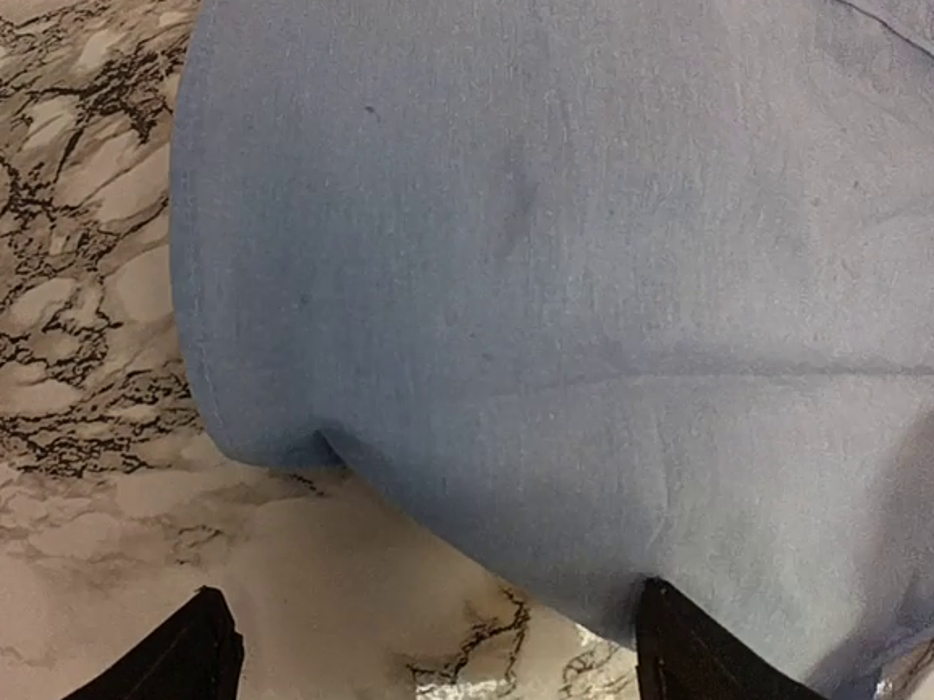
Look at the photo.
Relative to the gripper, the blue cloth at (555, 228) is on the right.
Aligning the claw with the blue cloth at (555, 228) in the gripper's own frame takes 2.4 cm to the right and 6.2 cm up.
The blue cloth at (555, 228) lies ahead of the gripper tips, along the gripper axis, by 4.5 cm.
